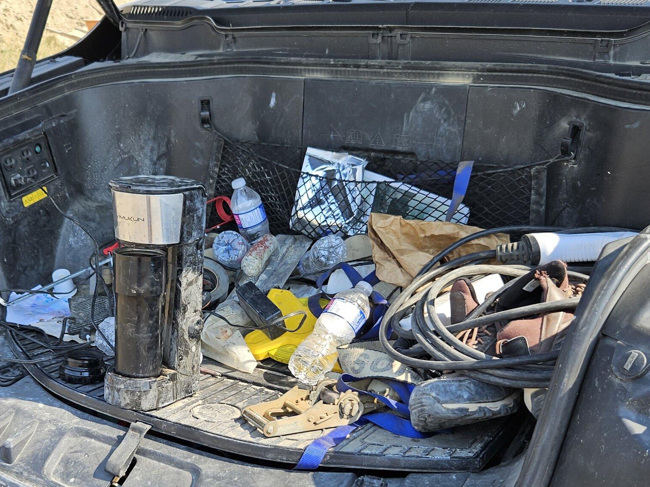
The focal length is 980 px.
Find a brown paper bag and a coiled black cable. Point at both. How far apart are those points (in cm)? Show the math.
Brown paper bag: at (417, 244), depth ≈ 176.8 cm
Coiled black cable: at (446, 339), depth ≈ 144.3 cm
Difference in the image plane ≈ 17.1 cm
Depth difference = 176.8 − 144.3 = 32.5 cm
Straight-line distance = √(difference in the image plane² + depth difference²) = √(17.1² + 32.5²) = 36.7 cm
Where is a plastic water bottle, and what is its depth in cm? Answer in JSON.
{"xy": [331, 335], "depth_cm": 165.0}
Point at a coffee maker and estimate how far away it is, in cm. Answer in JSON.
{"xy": [155, 290], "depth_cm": 154.1}
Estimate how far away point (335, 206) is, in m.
1.91
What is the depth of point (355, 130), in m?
1.89
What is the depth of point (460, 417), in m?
1.36
